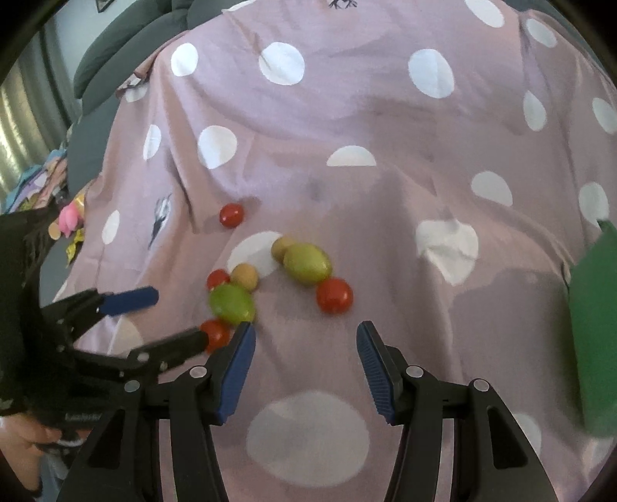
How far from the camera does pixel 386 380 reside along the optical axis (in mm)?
76

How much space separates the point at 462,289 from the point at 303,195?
0.662 ft

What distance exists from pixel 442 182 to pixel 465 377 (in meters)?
0.247

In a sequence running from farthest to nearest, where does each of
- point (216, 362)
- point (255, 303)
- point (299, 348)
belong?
point (255, 303) > point (299, 348) > point (216, 362)

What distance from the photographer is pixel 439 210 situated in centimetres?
20.2

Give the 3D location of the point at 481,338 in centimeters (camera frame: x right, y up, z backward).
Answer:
(13.3, -5.6, -13.9)

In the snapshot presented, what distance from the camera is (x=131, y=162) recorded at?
0.346 metres

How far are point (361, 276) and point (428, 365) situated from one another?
100mm

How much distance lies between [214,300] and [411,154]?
301mm

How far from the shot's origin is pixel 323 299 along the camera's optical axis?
17.5 centimetres

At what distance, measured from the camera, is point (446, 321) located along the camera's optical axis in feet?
0.414

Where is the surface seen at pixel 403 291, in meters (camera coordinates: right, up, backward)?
(0.074, -0.020, -0.170)

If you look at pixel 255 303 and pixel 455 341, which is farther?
pixel 255 303

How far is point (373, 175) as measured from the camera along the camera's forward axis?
25.6cm

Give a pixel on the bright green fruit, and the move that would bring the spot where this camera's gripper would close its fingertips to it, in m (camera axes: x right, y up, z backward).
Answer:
(232, 303), offset (-0.060, 0.006, -0.051)

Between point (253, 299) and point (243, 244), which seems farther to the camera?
point (243, 244)

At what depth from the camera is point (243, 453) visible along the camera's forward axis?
0.100 meters

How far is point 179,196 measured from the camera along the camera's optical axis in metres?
0.279
